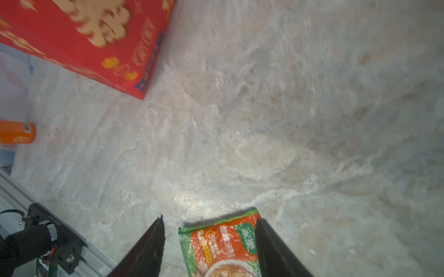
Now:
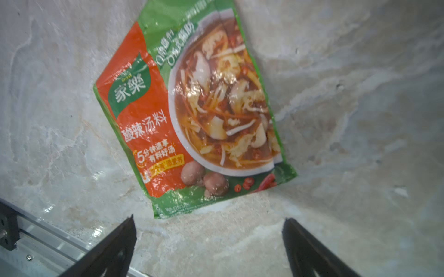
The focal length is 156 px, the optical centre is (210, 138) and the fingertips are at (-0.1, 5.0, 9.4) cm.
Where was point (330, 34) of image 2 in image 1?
[270, 172]
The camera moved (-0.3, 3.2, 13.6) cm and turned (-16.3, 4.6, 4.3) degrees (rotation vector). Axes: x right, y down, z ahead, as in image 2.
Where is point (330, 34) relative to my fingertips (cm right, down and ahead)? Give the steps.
Same point in image 1: (270, 172)
Lens distortion: small, but non-square pixels can throw off triangulation
Estimated depth ≈ 9.1 cm
Right of the camera ≈ 7.0 cm
Down from the camera ≈ -5.7 cm
Offset = (right, down, depth) − fingertips = (7.0, -5.7, 9.1) − (-0.1, 5.0, 9.4) = (7.1, -10.7, -0.3) cm
If I closed now, would that point be between the fingertips? no
